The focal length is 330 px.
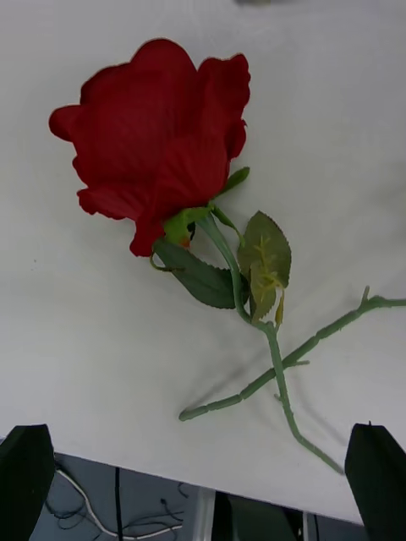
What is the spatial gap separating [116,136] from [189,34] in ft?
0.274

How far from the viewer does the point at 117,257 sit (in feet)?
0.669

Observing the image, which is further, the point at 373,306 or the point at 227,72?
the point at 373,306

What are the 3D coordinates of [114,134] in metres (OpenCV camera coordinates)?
(-0.030, -0.047, 0.114)

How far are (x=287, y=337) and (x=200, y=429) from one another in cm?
10.8

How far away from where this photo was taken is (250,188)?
18.7cm

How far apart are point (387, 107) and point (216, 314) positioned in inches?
5.96

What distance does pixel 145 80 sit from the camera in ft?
0.369

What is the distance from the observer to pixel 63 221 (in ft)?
0.637

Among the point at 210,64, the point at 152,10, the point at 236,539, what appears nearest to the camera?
the point at 210,64

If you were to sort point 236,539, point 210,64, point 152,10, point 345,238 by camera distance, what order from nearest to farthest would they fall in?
1. point 210,64
2. point 152,10
3. point 345,238
4. point 236,539

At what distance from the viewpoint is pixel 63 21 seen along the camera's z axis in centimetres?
15.5

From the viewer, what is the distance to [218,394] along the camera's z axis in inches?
9.82

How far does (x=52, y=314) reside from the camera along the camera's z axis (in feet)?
0.723

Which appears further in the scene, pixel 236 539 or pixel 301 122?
pixel 236 539

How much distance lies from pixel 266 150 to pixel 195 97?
0.232 ft

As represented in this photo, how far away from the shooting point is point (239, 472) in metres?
0.287

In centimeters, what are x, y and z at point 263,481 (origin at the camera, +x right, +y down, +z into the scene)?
(5.5, 18.8, 29.2)

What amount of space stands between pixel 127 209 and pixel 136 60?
5.3 centimetres

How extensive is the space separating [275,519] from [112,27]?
0.652 meters

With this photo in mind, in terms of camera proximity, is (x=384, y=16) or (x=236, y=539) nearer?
(x=384, y=16)

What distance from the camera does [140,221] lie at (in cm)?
12.7

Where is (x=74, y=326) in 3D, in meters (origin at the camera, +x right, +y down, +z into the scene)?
(-0.086, 0.038, 0.224)
